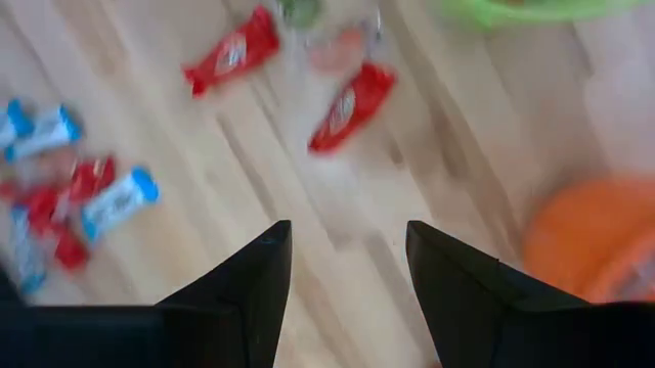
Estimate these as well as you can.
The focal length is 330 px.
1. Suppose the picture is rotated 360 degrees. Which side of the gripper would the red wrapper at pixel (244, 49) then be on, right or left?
left
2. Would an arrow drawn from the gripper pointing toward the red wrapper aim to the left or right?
left
